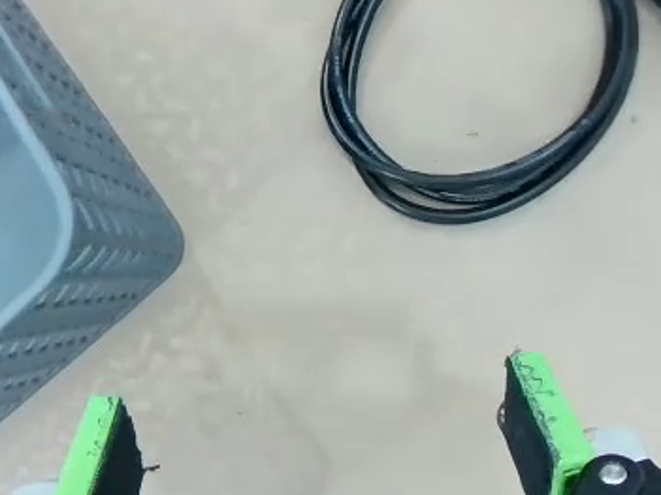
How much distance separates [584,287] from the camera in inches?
11.50

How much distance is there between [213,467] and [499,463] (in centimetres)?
13.4

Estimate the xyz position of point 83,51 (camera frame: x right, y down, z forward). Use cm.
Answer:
(-12.9, -10.1, 32.9)

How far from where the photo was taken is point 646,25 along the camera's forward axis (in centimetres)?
28.9

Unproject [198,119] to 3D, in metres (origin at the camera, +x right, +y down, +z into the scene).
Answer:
(-0.063, -0.061, 0.319)

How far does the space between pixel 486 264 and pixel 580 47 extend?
0.362 ft

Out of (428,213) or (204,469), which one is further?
(204,469)

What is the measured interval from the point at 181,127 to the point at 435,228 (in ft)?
0.427

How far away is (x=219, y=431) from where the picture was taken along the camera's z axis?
0.314 m

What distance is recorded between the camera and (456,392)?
29.9 cm

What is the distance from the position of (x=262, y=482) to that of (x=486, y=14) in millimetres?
245

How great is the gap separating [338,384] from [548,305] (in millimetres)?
101

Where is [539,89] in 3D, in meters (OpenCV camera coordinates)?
(0.096, -0.071, 0.296)

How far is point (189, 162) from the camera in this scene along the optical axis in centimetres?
31.9

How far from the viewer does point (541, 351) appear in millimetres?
294

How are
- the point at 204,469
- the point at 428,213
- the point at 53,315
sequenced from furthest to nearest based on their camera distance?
1. the point at 204,469
2. the point at 428,213
3. the point at 53,315

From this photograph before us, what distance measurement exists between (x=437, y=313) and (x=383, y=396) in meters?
0.045

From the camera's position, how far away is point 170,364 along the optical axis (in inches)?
12.53

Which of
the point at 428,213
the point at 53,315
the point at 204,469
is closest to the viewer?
the point at 53,315

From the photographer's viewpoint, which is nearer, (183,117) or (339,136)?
(339,136)

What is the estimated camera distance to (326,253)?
30.9 centimetres

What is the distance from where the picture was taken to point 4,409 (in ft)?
1.004
